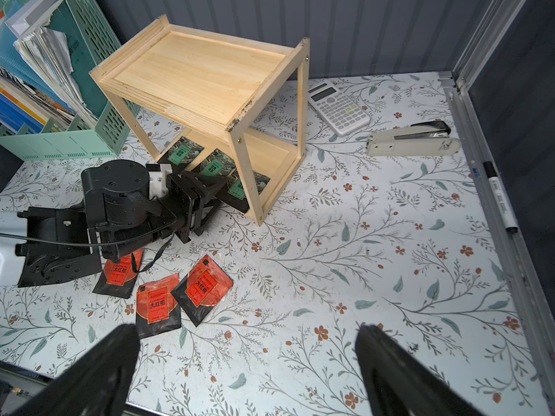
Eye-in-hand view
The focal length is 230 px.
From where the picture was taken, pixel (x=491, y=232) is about 41.9 centimeters away.
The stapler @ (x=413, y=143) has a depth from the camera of 48.6 centimeters.
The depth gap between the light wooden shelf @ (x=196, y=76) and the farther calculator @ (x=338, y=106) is 23.1 centimeters.
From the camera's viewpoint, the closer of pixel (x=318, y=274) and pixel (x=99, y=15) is pixel (x=318, y=274).
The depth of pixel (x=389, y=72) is 64.5 centimeters.
